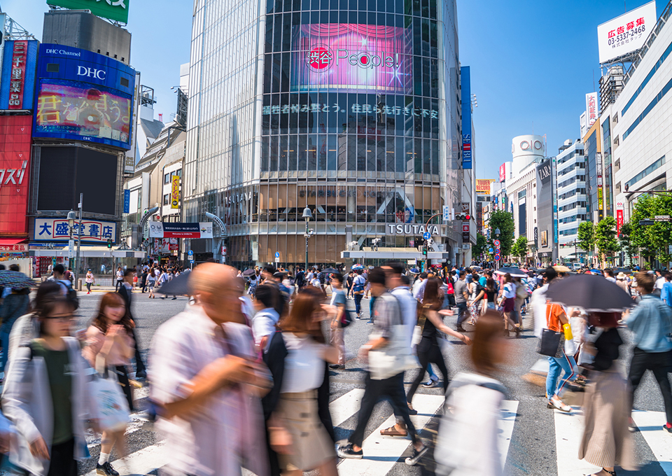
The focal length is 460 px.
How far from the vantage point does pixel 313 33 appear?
47.6m

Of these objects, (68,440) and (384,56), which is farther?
(384,56)

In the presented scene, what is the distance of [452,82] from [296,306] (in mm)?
59459

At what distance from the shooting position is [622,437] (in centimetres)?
420

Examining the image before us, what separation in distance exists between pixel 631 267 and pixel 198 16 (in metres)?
59.3

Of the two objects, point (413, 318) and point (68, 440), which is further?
point (413, 318)

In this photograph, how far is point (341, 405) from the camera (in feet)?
22.1

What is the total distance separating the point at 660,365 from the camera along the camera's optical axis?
5.53 meters

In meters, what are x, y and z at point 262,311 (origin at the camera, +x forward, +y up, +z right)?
(5.18, -0.82, -0.83)

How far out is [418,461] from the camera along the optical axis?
296 cm

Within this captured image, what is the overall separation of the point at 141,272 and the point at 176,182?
3008cm

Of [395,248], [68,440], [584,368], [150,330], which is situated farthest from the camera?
[395,248]

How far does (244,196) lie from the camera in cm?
5059

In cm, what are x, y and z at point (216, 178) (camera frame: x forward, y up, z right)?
(5669, 731, -1459)

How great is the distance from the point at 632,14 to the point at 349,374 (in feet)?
295

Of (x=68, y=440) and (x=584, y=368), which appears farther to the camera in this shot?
(x=584, y=368)

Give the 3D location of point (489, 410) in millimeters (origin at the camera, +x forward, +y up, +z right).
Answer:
(2592, -964, 859)

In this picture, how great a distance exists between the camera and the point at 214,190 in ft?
187

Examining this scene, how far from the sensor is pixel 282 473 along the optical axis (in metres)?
3.32

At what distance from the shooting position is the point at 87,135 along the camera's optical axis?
51719 millimetres

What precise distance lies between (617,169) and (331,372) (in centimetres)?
7585

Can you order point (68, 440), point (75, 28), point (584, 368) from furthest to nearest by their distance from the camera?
point (75, 28) > point (584, 368) > point (68, 440)

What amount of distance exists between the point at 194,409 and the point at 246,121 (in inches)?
2003
